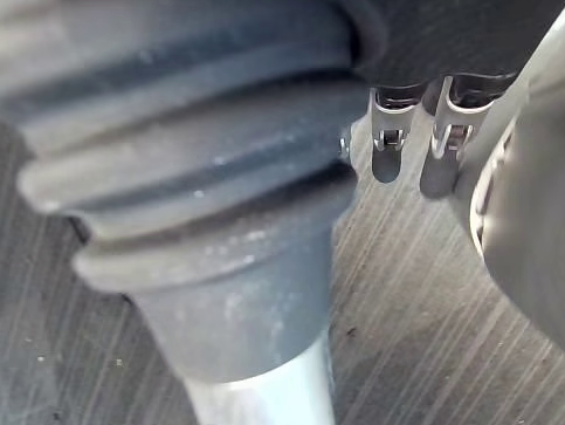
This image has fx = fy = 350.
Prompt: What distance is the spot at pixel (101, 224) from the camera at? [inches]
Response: It's 2.1 in away.

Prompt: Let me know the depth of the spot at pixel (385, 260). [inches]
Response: About 22.2 in from the camera.

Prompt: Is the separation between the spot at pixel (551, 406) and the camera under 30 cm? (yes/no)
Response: no

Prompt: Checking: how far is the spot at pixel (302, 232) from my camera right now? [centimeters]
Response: It's about 5.5 cm away.

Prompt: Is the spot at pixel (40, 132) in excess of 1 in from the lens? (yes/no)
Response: yes

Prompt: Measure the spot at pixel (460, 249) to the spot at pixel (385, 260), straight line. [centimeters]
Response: I get 11.3 cm.

